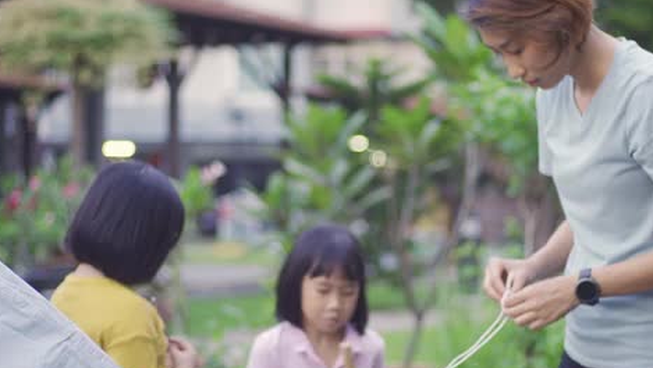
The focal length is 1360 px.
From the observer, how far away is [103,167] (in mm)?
2512

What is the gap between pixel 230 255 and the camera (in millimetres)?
22488

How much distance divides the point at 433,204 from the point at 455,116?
3.76 m

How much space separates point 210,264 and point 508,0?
1847cm

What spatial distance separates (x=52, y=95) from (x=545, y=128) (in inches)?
662

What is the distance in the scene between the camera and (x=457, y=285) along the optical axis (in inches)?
206

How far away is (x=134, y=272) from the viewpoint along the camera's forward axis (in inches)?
94.4

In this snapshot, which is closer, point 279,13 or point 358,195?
point 358,195

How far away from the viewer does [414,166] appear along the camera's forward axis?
696 cm

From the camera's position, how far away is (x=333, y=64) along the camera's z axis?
3580 cm

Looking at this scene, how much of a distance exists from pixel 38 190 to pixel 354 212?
106 inches

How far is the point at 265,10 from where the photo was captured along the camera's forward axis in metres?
35.4

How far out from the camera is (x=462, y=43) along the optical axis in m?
6.53

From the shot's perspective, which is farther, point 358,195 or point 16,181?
point 16,181

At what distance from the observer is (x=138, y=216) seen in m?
2.39

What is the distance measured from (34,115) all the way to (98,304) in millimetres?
17963

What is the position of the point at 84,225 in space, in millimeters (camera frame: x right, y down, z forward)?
(-426, 72, 2403)

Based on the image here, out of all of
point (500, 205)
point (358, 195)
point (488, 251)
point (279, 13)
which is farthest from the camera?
point (279, 13)

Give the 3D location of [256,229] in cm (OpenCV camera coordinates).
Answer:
(-128, 83, 2514)

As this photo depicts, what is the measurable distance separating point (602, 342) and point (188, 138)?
108ft

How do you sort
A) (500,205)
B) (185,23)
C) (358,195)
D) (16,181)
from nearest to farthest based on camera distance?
(358,195)
(16,181)
(185,23)
(500,205)

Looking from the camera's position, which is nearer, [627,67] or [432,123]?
[627,67]

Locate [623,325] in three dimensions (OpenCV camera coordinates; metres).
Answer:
(0.47, 0.22, 2.14)
